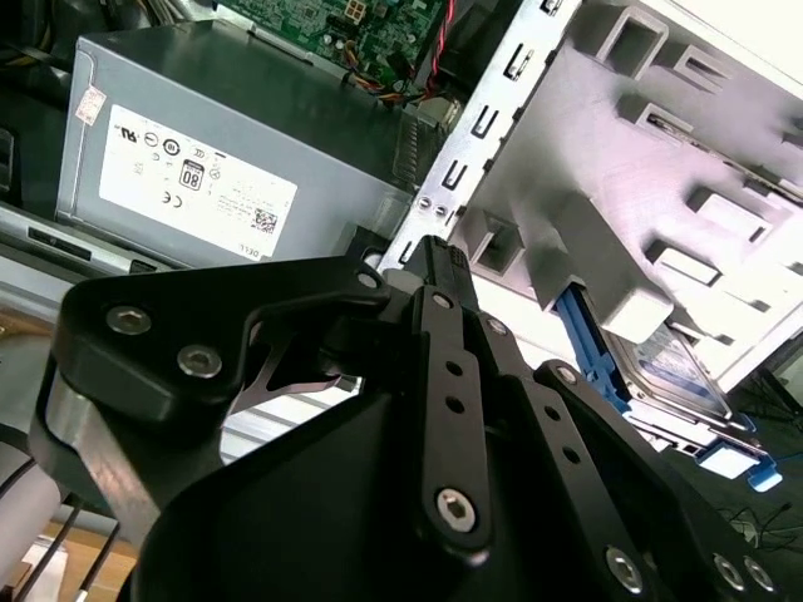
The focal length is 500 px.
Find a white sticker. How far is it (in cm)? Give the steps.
Location: (163, 174)
Edges: (106, 149), (282, 225)
Size in the image = sqrt((282 - 106)^2 + (225 - 149)^2) = 192 px
Physical size ≈ 7.7 cm
Distance = focal length * physical size / size in the image = 500 * 7.7 / 192 = 20.1 cm
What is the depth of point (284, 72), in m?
0.276
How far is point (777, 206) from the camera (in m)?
0.357
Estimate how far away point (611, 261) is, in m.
0.278
